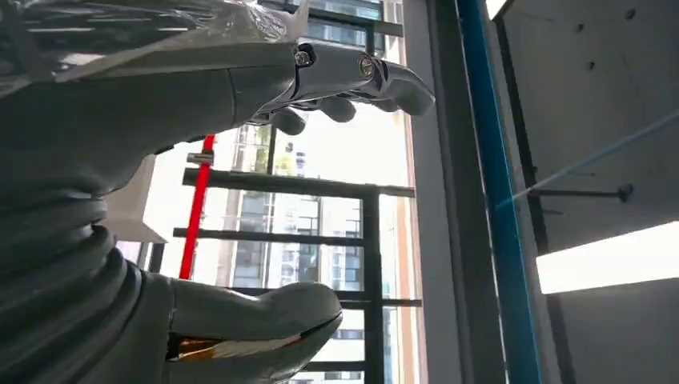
> does point [366, 147] sit further than 7 m away from the lens
Reply YES or NO.
NO
> How far is point [440, 297] from me, looking through this camera (m)? Leave out the unit.
2.63
> What's the distance to point [407, 217] from the camera position (m)? Leave out the unit.
3.02
> Estimate how far point [511, 341] lies from point [386, 221] in the physical scene. [m] Leave out the unit.
1.52
> Point [511, 341] nearer to the lens than point [410, 202]? Reply YES or NO.
YES
